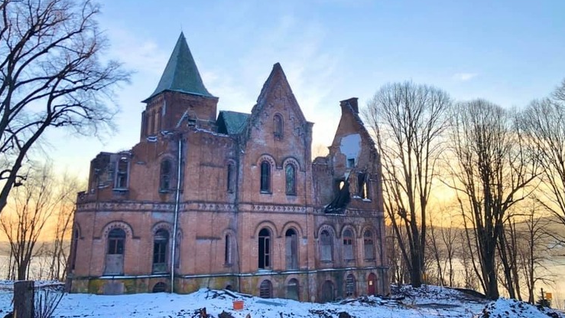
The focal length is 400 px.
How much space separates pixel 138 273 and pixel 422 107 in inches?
921

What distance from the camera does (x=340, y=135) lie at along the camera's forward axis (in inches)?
1361

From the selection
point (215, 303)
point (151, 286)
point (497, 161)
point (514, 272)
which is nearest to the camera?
point (215, 303)

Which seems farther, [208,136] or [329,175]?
[329,175]

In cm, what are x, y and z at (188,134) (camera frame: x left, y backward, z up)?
(568, -2425, 148)

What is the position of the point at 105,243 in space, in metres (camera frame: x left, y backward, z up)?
(9.80, -22.32, -4.66)

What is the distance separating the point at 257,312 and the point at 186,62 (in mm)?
21321

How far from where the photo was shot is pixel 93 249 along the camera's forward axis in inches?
868

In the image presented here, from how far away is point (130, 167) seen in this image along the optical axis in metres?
23.8

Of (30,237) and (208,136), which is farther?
(30,237)

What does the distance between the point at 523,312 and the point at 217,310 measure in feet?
40.8

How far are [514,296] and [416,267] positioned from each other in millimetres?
7420

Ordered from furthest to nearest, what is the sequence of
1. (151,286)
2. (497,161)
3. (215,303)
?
1. (497,161)
2. (151,286)
3. (215,303)

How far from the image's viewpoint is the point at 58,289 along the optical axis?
79.1 feet

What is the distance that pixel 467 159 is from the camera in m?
29.4

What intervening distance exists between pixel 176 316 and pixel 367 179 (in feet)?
67.3

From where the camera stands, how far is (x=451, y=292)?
1193 inches

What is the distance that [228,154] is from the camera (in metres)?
25.2

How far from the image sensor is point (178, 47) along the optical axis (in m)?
32.2

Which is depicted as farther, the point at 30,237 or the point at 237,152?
the point at 30,237

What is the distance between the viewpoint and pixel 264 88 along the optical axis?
87.7 feet

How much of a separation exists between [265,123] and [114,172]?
384 inches

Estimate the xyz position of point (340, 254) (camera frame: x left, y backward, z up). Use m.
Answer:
(-4.13, -28.56, -6.73)
